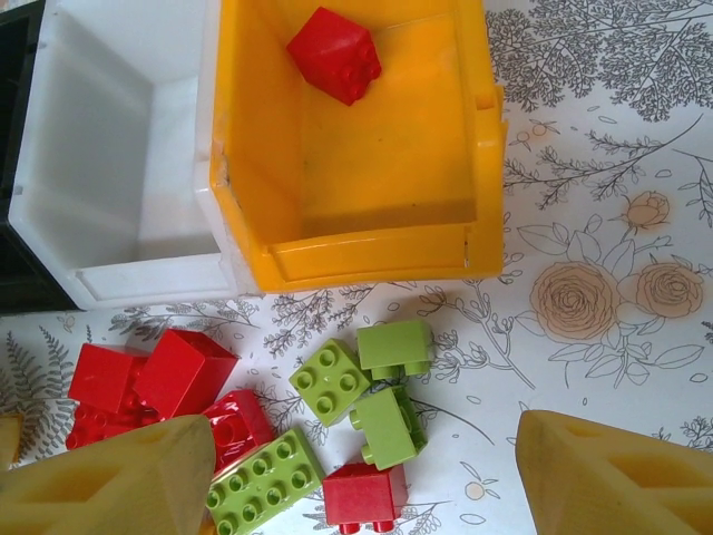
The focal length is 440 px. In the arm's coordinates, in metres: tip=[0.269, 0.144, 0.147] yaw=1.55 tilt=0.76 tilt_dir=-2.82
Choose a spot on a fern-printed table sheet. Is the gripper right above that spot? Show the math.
Fern-printed table sheet: pixel (593, 328)
Going straight down, the gripper lands at: (443, 404)
Gap right in the picture: about 0.073 m
Gap up in the picture: about 0.034 m
Picture right, in the arm's axes = (cos(yaw), sin(yaw)) = (cos(1.55), sin(1.55)) = (0.021, 1.000)
Picture up, in the arm's axes = (-sin(yaw), cos(yaw)) = (-1.000, 0.021)
Move = gap right * picture right + gap up * picture up = 0.073 * (0.021, 1.000) + 0.034 * (-1.000, 0.021) = (-0.032, 0.074) m
Goal = tip + move = (0.269, 0.144) + (-0.032, 0.074) = (0.237, 0.218) m
Length of the move = sqrt((-0.032)^2 + 0.074^2) = 0.081 m
Lined up (within 0.02 m)? 0.081 >= 0.02, so no
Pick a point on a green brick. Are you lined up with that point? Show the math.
Green brick: pixel (283, 473)
Going straight down, the gripper lands at: (443, 404)
Gap right in the picture: about -0.082 m
Gap up in the picture: about -0.034 m
Picture right, in the arm's axes = (cos(yaw), sin(yaw)) = (cos(1.55), sin(1.55)) = (0.021, 1.000)
Picture up, in the arm's axes = (-sin(yaw), cos(yaw)) = (-1.000, 0.021)
Move = gap right * picture right + gap up * picture up = -0.082 * (0.021, 1.000) + (-0.034) * (-1.000, 0.021) = (0.032, -0.083) m
Goal = tip + move = (0.269, 0.144) + (0.032, -0.083) = (0.301, 0.061) m
Length of the move = sqrt(0.032^2 + (-0.083)^2) = 0.089 m
Lined up (within 0.02 m)? 0.089 >= 0.02, so no
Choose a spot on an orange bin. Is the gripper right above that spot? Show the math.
Orange bin: pixel (377, 190)
Going straight down, the gripper lands at: (443, 404)
Gap right in the picture: about -0.028 m
Gap up in the picture: about 0.117 m
Picture right, in the arm's axes = (cos(yaw), sin(yaw)) = (cos(1.55), sin(1.55)) = (0.021, 1.000)
Picture up, in the arm's axes = (-sin(yaw), cos(yaw)) = (-1.000, 0.021)
Move = gap right * picture right + gap up * picture up = -0.028 * (0.021, 1.000) + 0.117 * (-1.000, 0.021) = (-0.118, -0.026) m
Goal = tip + move = (0.269, 0.144) + (-0.118, -0.026) = (0.151, 0.118) m
Length of the move = sqrt((-0.118)^2 + (-0.026)^2) = 0.121 m
Lined up (within 0.02 m)? 0.121 >= 0.02, so no
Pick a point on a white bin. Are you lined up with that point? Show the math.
White bin: pixel (115, 206)
Going straight down, the gripper lands at: (443, 404)
Gap right in the picture: about -0.194 m
Gap up in the picture: about 0.121 m
Picture right, in the arm's axes = (cos(yaw), sin(yaw)) = (cos(1.55), sin(1.55)) = (0.021, 1.000)
Picture up, in the arm's axes = (-sin(yaw), cos(yaw)) = (-1.000, 0.021)
Move = gap right * picture right + gap up * picture up = -0.194 * (0.021, 1.000) + 0.121 * (-1.000, 0.021) = (-0.125, -0.191) m
Goal = tip + move = (0.269, 0.144) + (-0.125, -0.191) = (0.144, -0.047) m
Length of the move = sqrt((-0.125)^2 + (-0.191)^2) = 0.228 m
Lined up (within 0.02 m)? 0.228 >= 0.02, so no
